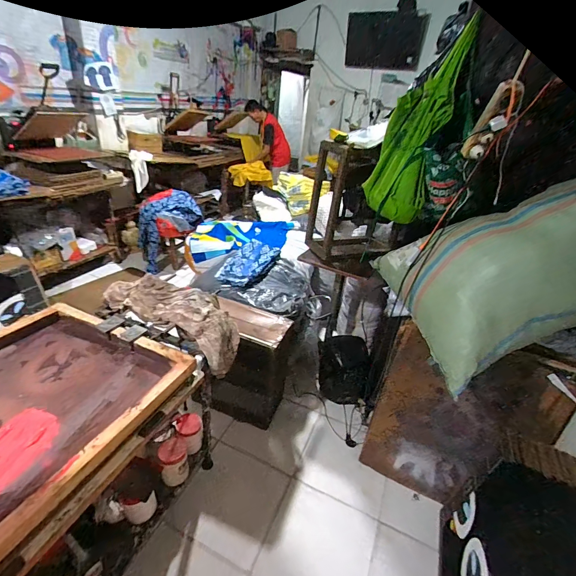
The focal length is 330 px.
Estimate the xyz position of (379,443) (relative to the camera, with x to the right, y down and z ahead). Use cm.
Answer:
(43.7, 74.4, 156.5)

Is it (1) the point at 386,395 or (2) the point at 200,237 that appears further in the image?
(2) the point at 200,237

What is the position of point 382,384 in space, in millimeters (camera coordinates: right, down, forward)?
(434, 446, 1520)

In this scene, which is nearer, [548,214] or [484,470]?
[548,214]

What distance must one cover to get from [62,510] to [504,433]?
4.367 feet

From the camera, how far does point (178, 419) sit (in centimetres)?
134.6

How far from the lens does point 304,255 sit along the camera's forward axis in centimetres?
186.4

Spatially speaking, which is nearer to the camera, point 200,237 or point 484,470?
point 484,470

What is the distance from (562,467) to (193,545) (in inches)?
50.93

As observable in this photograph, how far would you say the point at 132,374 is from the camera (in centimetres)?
97.2

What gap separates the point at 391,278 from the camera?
1.34m

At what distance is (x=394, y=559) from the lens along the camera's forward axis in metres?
1.27

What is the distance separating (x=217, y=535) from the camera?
126.3 cm

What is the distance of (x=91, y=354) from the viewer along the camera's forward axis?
102.6 cm

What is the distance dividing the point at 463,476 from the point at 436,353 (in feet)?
2.20

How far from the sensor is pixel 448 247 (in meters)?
1.12

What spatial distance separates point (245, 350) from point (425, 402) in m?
0.95

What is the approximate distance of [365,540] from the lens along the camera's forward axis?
4.339 ft

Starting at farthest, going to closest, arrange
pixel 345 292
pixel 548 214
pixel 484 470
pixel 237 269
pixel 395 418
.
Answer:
pixel 345 292, pixel 237 269, pixel 395 418, pixel 484 470, pixel 548 214

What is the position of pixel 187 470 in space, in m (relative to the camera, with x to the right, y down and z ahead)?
(-0.396, 0.714, 1.279)

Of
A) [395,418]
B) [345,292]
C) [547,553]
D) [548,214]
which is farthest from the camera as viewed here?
[345,292]

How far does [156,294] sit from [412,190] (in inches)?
41.38

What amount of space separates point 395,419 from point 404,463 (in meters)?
0.22
